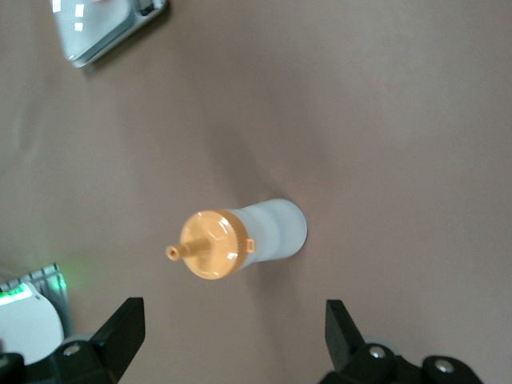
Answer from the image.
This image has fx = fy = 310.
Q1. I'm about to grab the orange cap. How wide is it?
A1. 2.2 in.

